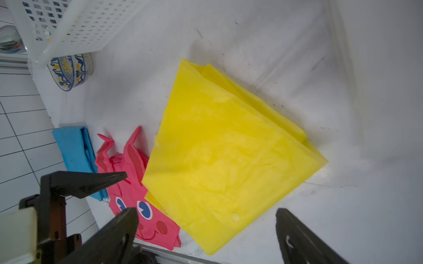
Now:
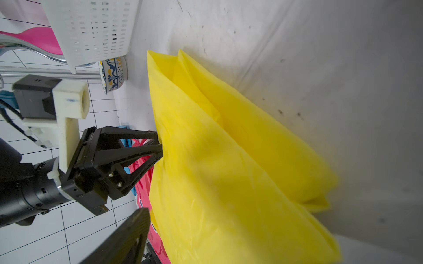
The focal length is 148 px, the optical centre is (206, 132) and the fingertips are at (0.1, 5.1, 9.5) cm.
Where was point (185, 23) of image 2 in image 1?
[206, 47]
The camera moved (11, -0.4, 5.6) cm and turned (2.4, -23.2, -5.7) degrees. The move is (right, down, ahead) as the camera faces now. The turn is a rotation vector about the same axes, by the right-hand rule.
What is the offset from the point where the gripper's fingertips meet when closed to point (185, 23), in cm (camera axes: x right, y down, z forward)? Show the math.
Match in image 1: (206, 47)
Lens distortion: small
Corrected for the turn = (206, 47) rotated by (-2.4, 23.2, 5.7) degrees = (278, 51)
Shift in x = 278 - 185 = 93 px
Pixels from centre = 278 - 206 = 72 px
Depth = (focal length · move right - pixels from centre · move ahead) / shift = (148 · 11 - 72 · 5.6) / 93 = (1628 - 403.2) / 93 = 1224.8 / 93 = 13.2 cm
Right of the camera ≈ -1.9 cm
Down from the camera ≈ -9.1 cm
Offset = (right, down, depth) - fingertips = (-1.9, -9.1, 13.2) - (0.1, 5.1, 9.5) = (-2.0, -14.2, 3.7) cm
Would the fingertips close on that exact spot? no
